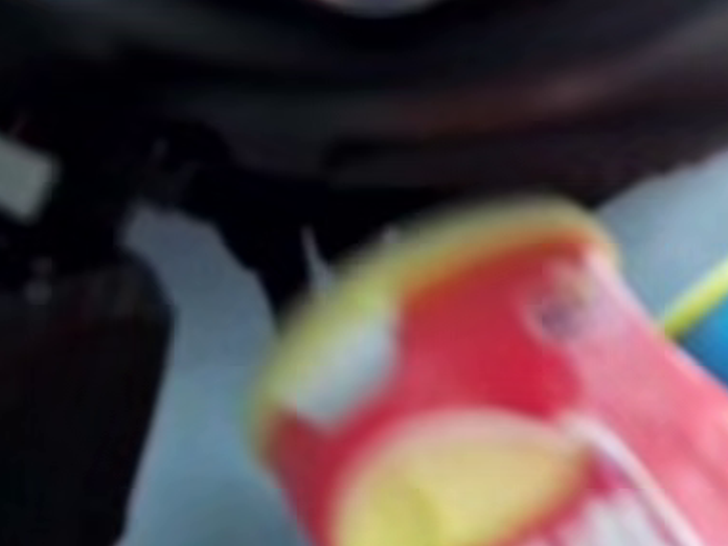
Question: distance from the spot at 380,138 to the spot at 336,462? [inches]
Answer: Roughly 2 in

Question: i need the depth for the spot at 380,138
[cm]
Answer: Roughly 5 cm

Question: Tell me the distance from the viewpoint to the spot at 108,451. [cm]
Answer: Roughly 8 cm

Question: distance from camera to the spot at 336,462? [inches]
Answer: Roughly 3 in

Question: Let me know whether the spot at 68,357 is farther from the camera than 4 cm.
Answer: Yes

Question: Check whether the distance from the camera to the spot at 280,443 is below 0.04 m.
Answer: No

